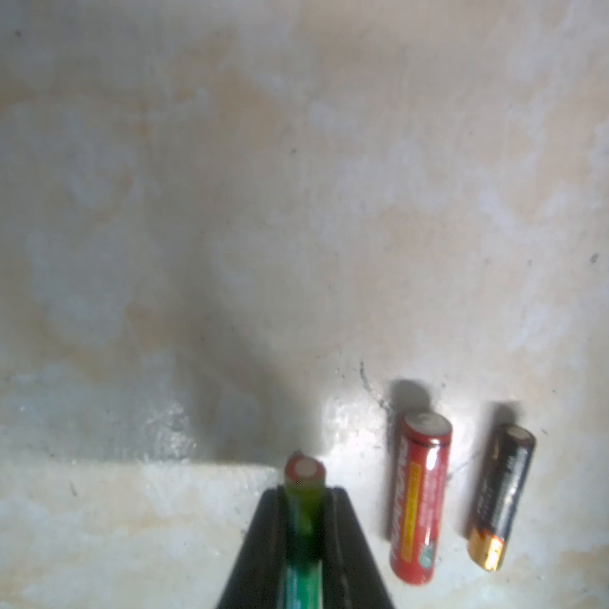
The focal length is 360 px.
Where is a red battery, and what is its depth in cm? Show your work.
Pixel: (419, 496)
Edge pixels: (409, 583), (428, 410)
Size in pixels = √((428 - 409)² + (583 - 410)²) = 174 px
Real size ≈ 4.9 cm
Depth = focal length × real size / size in pixels = 360 × 4.9 / 174 = 10.1 cm
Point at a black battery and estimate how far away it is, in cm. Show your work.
Pixel: (501, 496)
Edge pixels: (478, 565), (518, 425)
Size in pixels = √((518 - 478)² + (565 - 425)²) = 146 px
Real size ≈ 4.4 cm
Depth = focal length × real size / size in pixels = 360 × 4.4 / 146 = 10.8 cm
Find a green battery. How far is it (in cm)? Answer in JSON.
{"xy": [304, 513], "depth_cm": 8.2}
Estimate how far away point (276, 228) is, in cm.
9.1
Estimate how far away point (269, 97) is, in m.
0.084
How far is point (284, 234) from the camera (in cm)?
9.2
